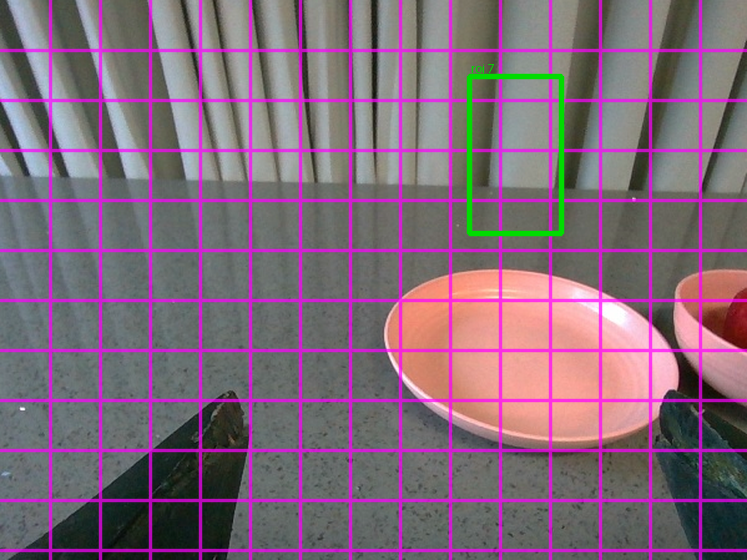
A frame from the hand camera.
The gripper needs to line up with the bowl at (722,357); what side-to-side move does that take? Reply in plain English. 18.4 cm right, approximately.
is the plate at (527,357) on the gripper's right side yep
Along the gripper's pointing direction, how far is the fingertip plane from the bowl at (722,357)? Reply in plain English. Approx. 15.7 cm.
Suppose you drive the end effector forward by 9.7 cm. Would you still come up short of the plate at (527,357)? yep
